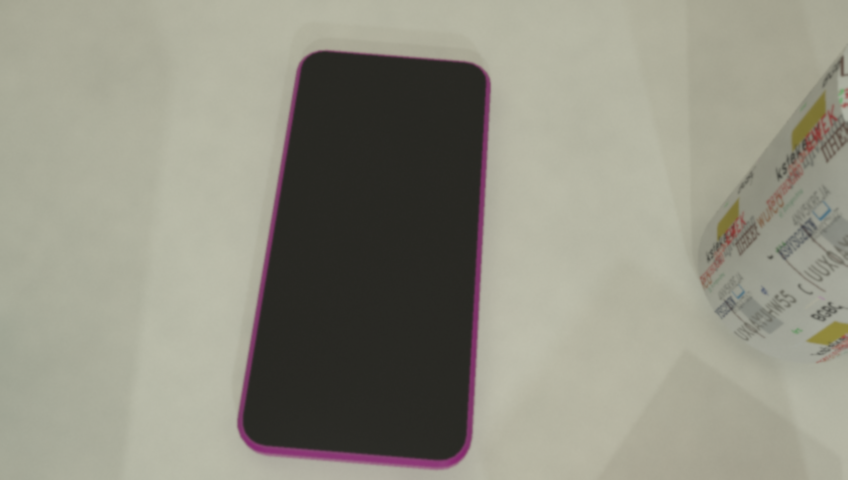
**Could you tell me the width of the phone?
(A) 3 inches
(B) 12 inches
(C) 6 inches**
(A)

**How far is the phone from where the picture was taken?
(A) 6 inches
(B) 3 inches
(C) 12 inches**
(C)

